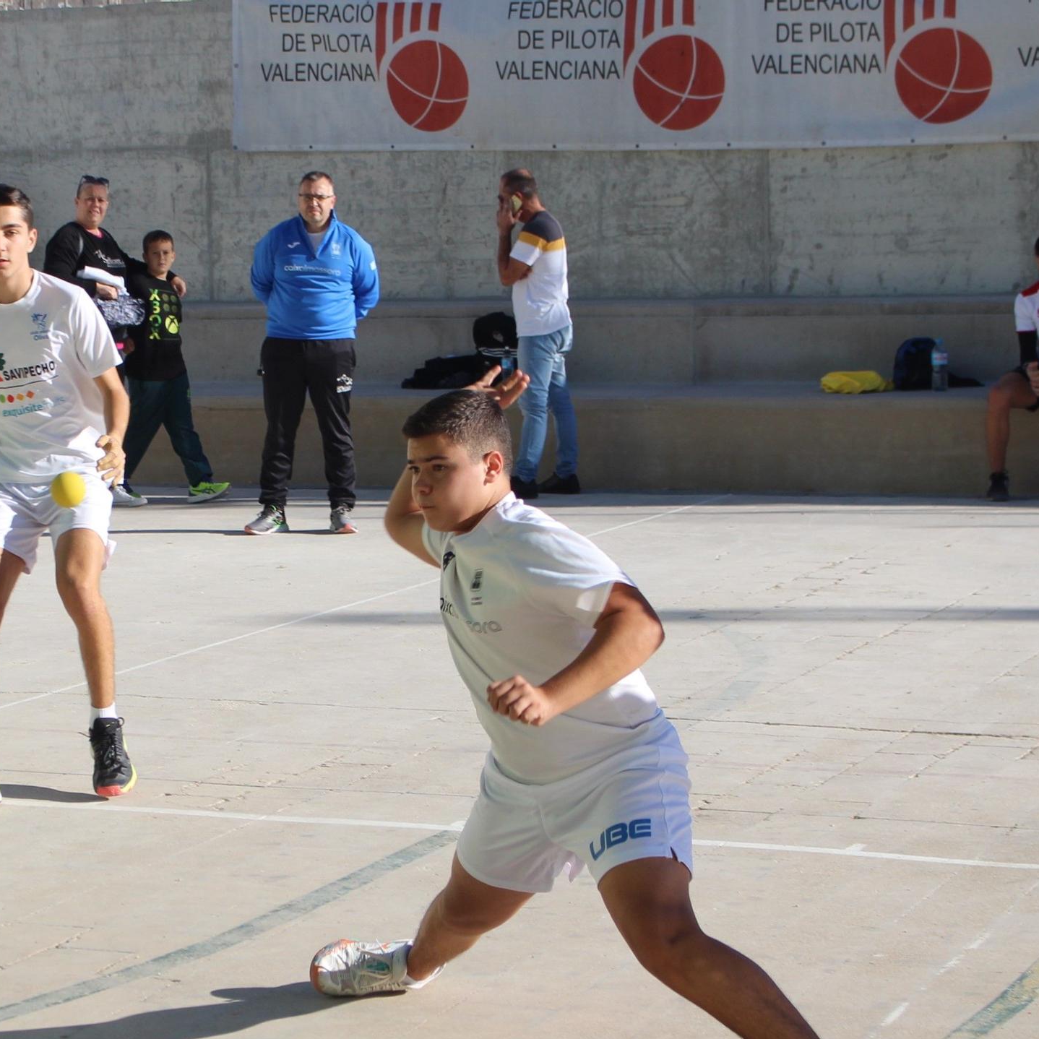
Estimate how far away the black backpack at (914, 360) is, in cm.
1368.8
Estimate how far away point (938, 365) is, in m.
13.570
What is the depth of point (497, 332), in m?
14.508
